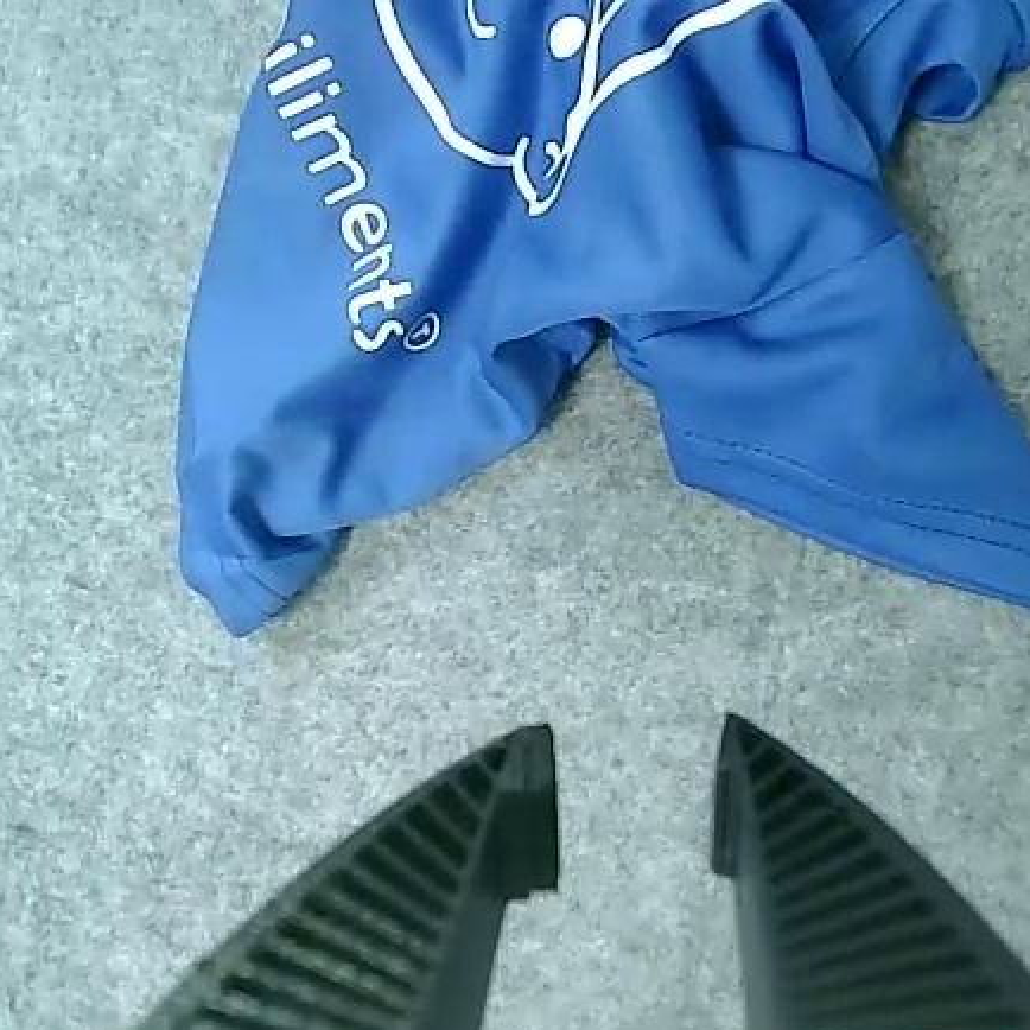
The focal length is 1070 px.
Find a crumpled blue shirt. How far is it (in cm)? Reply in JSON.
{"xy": [644, 236], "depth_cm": 23.4}
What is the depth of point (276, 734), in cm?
32.1
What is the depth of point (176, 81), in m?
0.336
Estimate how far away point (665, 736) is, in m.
0.288
